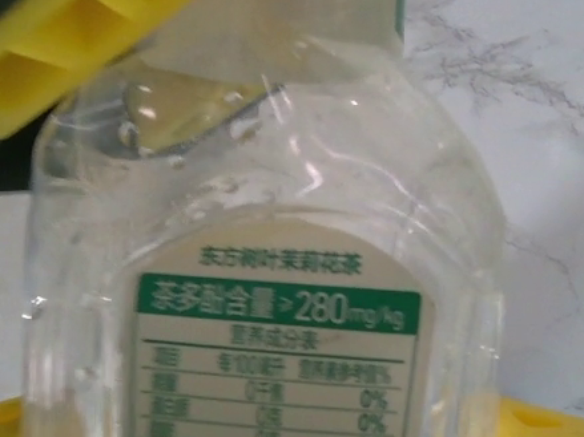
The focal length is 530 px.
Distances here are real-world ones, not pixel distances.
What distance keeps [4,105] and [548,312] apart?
401 millimetres

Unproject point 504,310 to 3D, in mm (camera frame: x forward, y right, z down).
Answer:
(400, 159, 69)

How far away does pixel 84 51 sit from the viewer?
54 millimetres

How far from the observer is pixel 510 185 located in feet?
1.425

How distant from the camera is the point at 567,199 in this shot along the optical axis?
0.404 meters

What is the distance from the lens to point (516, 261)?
0.410 m

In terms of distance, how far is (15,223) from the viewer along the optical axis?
23.24 inches

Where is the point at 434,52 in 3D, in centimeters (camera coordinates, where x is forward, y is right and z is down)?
(52.9, 14.2, -16.6)

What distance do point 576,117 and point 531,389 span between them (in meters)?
0.213

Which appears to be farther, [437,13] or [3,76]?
[437,13]

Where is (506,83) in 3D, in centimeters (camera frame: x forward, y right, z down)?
(46.9, 18.8, -12.0)

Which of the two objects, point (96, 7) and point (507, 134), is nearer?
point (96, 7)

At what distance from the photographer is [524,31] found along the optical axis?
47.6 centimetres

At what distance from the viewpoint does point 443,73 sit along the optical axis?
513 millimetres

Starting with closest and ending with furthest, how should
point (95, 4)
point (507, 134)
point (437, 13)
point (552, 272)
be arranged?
point (95, 4)
point (552, 272)
point (507, 134)
point (437, 13)

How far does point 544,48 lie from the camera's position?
0.458 metres

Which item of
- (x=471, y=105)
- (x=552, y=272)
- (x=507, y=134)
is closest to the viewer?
(x=552, y=272)

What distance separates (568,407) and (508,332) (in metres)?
0.061

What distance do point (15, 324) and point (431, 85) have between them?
0.562 m

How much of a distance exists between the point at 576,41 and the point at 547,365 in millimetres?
266

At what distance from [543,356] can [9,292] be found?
573 millimetres

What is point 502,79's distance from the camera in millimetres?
472

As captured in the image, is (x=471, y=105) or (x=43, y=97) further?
(x=471, y=105)
